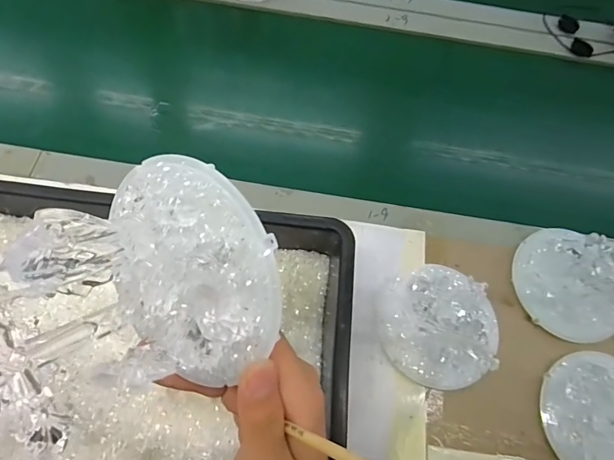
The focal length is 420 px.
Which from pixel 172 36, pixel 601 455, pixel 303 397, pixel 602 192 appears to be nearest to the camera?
pixel 303 397

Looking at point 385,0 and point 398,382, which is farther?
point 385,0

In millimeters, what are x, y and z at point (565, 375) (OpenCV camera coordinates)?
(268, 151, 448)

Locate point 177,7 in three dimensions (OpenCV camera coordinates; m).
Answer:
(-0.235, -0.402, 0.744)

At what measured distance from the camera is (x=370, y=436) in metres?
0.43

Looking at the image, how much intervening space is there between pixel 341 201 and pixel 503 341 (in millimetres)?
239

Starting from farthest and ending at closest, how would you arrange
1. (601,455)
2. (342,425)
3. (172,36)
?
1. (172,36)
2. (601,455)
3. (342,425)

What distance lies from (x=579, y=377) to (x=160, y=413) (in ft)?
1.36

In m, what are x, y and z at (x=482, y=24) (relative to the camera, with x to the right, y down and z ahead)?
(0.278, -0.327, 0.665)

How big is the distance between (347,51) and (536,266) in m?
0.54

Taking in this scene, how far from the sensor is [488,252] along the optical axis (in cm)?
51.8

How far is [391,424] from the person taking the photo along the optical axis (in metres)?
0.43

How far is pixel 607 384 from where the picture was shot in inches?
17.24

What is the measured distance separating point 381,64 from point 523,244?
461 mm

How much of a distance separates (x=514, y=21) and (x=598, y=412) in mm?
563

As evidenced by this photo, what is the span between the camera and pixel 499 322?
484mm

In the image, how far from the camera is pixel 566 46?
65.0cm

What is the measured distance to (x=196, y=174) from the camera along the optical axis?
212mm

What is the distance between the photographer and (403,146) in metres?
0.83

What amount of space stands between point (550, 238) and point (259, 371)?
431 millimetres

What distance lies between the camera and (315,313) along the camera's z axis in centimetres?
44.3

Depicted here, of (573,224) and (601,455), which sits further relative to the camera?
(573,224)
